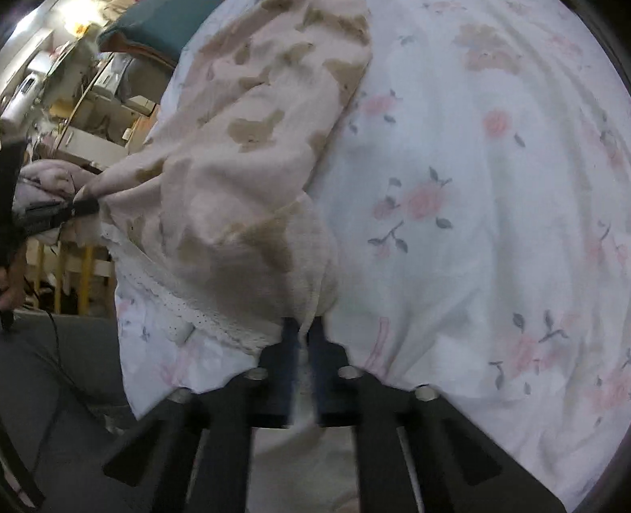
**In the actual world, the spot at (x=328, y=143) is how far from the floral bed sheet at pixel (x=474, y=196)?
A. 0.432 m
B. 0.093 m
C. 0.043 m
D. 0.200 m**
B

**Depth-wise, the spot at (x=171, y=91) or the floral bed sheet at pixel (x=474, y=196): which comes first?
A. the floral bed sheet at pixel (x=474, y=196)
B. the spot at (x=171, y=91)**
A

**Which is closest to the camera between the spot at (x=109, y=186) and the spot at (x=169, y=337)?
A. the spot at (x=109, y=186)
B. the spot at (x=169, y=337)**
B

**I want to know how far the spot at (x=323, y=53) is from the camera.
A. 0.143 m
B. 0.310 m
C. 0.671 m
D. 0.066 m**
A

**what is distance of the spot at (x=328, y=143) to the camera
A. 0.047 m
B. 0.146 m
C. 0.083 m
D. 0.026 m**
B

